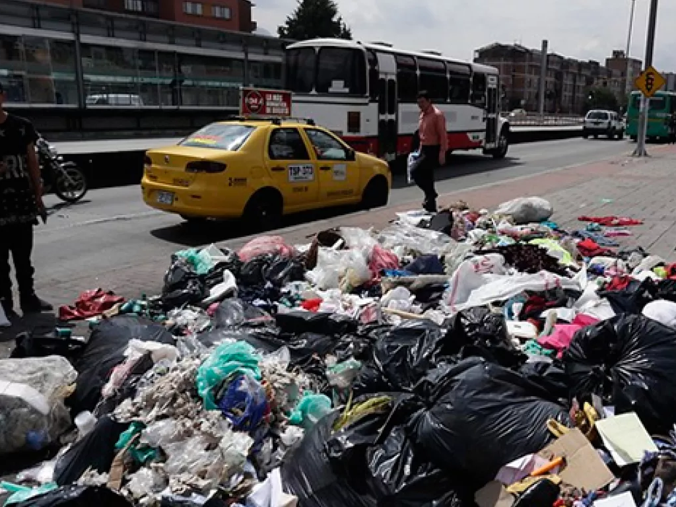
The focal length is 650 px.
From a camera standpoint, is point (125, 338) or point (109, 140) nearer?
point (125, 338)

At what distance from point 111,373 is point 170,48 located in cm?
2315

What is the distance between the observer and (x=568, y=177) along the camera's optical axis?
15992mm

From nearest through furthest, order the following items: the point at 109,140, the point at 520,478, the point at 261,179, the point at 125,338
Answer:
1. the point at 520,478
2. the point at 125,338
3. the point at 261,179
4. the point at 109,140

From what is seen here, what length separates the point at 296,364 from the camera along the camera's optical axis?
403 centimetres

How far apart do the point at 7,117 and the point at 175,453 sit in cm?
362

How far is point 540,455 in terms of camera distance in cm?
283

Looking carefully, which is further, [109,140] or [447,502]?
[109,140]

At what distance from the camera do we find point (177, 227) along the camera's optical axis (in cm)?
984

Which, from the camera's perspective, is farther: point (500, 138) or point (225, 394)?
point (500, 138)

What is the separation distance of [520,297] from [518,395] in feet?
7.40

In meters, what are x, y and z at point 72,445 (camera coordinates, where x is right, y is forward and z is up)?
(-1.33, 3.35, -0.97)

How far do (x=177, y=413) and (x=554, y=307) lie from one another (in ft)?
10.2

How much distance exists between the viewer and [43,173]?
11.2m

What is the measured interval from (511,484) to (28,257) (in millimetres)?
4598

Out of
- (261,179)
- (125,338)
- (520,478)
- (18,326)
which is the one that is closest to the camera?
(520,478)

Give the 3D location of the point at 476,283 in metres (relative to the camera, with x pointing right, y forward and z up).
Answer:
(1.18, 5.50, -0.26)

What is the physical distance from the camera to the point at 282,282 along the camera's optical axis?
19.7ft

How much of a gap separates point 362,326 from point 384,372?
0.97 meters

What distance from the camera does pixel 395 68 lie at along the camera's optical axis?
16490 millimetres

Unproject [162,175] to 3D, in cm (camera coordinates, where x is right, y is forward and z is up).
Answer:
(-237, 895, 105)

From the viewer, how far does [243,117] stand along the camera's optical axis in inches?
440

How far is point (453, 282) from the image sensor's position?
547 centimetres
